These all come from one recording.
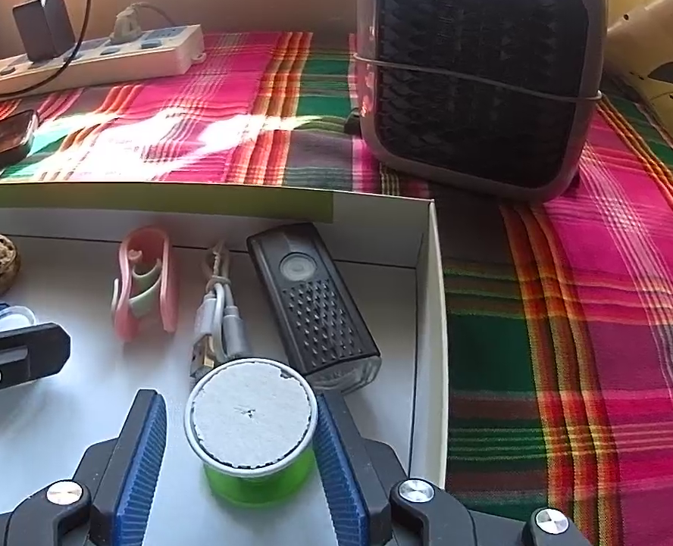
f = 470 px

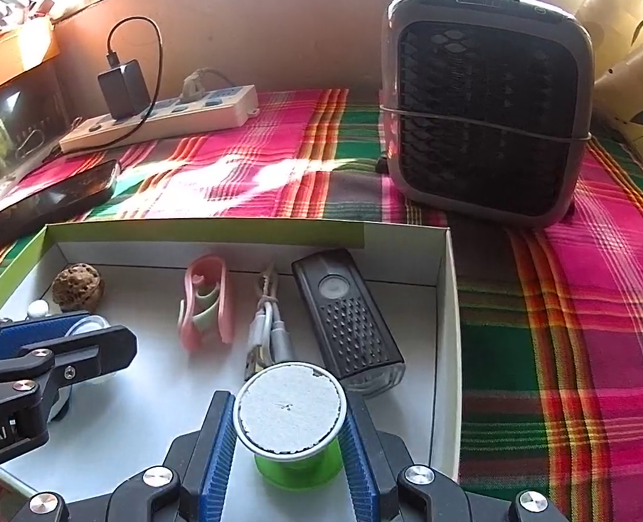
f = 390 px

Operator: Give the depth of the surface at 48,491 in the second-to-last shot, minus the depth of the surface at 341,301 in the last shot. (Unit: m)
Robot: -0.084 m
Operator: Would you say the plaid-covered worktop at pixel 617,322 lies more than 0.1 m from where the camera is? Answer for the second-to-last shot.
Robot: yes
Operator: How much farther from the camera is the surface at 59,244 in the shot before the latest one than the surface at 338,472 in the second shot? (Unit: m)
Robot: 0.077 m
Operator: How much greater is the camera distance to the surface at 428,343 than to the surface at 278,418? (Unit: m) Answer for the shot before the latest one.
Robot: 0.034 m
